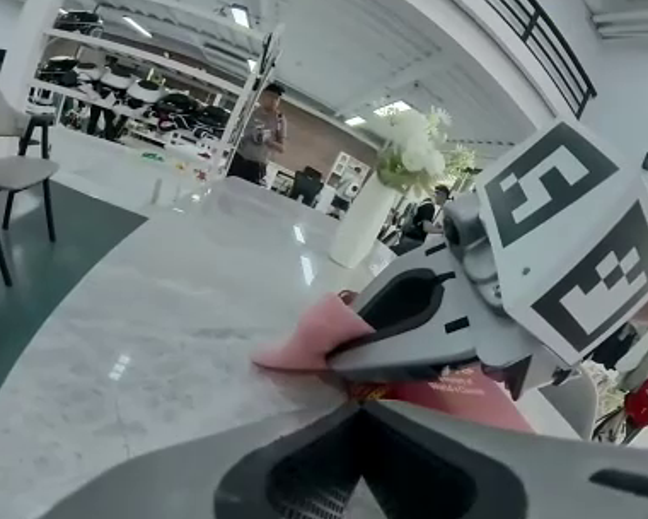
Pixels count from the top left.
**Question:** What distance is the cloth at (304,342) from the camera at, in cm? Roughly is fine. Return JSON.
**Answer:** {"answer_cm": 16}

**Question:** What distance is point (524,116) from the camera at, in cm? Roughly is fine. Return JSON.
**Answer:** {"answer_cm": 194}

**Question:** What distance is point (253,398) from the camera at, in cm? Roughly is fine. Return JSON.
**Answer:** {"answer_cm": 16}

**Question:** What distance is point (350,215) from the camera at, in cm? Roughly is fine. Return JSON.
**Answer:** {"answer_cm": 49}

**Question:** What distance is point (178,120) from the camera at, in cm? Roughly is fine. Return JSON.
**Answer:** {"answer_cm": 170}

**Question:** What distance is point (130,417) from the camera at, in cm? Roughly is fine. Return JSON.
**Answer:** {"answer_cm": 11}

